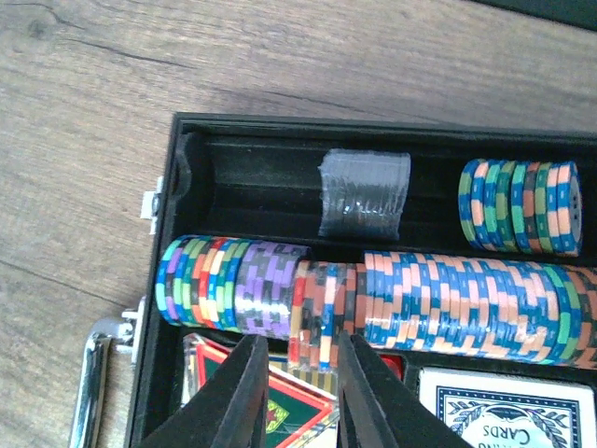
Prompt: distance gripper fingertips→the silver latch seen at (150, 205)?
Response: 10.5 cm

